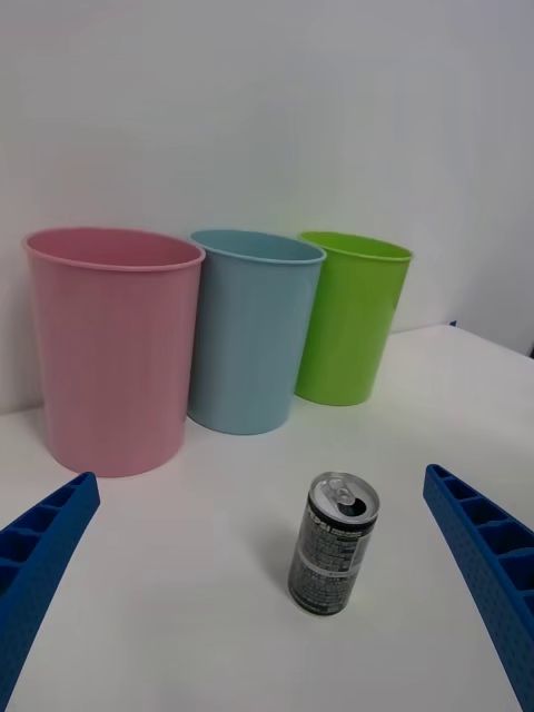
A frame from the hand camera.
Q1. How far does the tall pink plastic bin at pixel (116, 332) lie from the point of view of this shot? Reply in plain English.
A1. Roughly 380 millimeters.

Q2. Give me a length estimate for the can. Reply in plain English.
A2. About 110 millimeters.

Q3. Planning a pinch grasp: is the tall pink plastic bin at pixel (116, 332) narrower than the 230 millimeters finger gap? Return a boolean.
A3. True

Q4. Please tell me whether the light blue bin at pixel (255, 307) or the can is farther from the camera. Reply in plain English.
A4. The light blue bin is the more distant one.

Q5. What is the longest dimension of the tall pink plastic bin at pixel (116, 332)? Reply in plain English.
A5. I'd guess 266 millimeters.

Q6. How far should the jaws open to grab the can? Reply in plain English.
A6. I'd say 49 millimeters.

